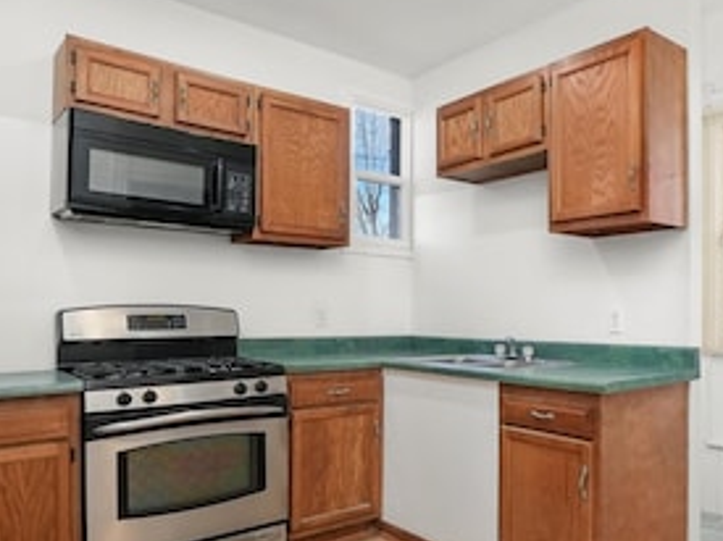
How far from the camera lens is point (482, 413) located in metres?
2.82

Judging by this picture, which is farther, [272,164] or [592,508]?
[272,164]

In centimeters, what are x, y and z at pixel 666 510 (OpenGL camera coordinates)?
(131, -103, -246)

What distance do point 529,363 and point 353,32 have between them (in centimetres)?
222

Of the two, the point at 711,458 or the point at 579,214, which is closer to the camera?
the point at 579,214

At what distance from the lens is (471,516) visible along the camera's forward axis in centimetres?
283

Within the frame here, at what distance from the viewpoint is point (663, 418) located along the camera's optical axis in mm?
2480

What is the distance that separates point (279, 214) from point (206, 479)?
139 cm

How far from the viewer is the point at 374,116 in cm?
451

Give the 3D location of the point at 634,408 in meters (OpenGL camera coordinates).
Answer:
(1.11, -0.56, -2.37)

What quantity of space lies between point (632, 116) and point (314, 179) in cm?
181

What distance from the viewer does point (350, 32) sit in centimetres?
400

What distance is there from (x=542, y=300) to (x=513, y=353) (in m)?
0.34

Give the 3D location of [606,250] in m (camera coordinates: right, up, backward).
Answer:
(1.24, 0.10, -3.03)

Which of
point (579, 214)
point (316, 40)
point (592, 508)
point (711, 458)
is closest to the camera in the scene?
point (592, 508)

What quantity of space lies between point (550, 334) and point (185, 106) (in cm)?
213

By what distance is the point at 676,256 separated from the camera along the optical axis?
2.66 m

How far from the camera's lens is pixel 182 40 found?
3.85 metres

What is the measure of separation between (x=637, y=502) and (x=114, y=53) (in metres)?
3.02

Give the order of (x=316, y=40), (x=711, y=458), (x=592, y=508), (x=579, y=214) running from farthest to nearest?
(x=316, y=40), (x=711, y=458), (x=579, y=214), (x=592, y=508)

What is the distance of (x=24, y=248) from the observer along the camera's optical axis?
3421 mm

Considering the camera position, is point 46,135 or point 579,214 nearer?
point 579,214

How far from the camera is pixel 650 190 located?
251 centimetres
